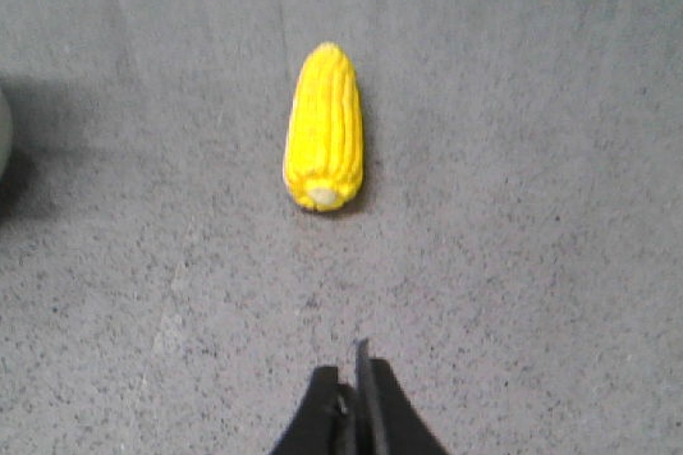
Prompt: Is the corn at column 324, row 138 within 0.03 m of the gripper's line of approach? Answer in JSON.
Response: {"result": true}

